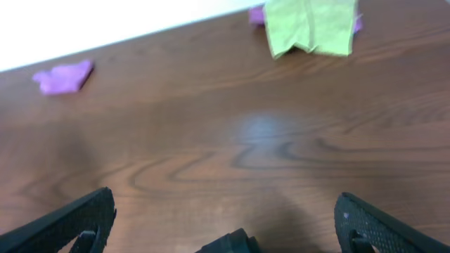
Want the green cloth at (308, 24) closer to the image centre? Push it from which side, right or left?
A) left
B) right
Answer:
B
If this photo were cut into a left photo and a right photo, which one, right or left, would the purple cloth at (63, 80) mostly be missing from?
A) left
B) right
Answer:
B
